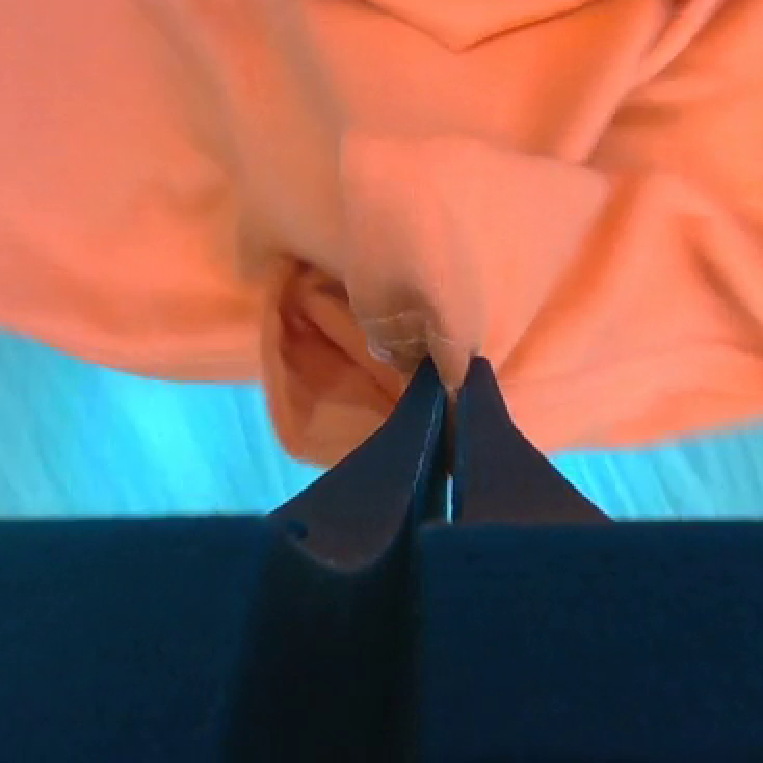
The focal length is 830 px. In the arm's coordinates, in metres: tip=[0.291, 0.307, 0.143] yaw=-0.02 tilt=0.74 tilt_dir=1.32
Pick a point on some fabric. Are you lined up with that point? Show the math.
Fabric: at (587, 77)
Spot straight below the gripper: (391, 268)
Gap right in the image ≈ 0.053 m
Gap up in the image ≈ 0.060 m
Image right, in the arm's axes = (cos(yaw), sin(yaw)) = (cos(-0.02), sin(-0.02)) = (1.000, -0.020)
Image up, in the arm's axes = (-sin(yaw), cos(yaw)) = (0.020, 1.000)
Move = gap right × image right + gap up × image up = 0.053 × (1.000, -0.020) + 0.060 × (0.020, 1.000) = (0.054, 0.059) m
New position = tip + move = (0.291, 0.307) + (0.054, 0.059) = (0.345, 0.366) m
Length of the move = √(0.054² + 0.059²) = 0.080 m
Lined up (within 0.02 m)? 0.080 ≥ 0.02, so no
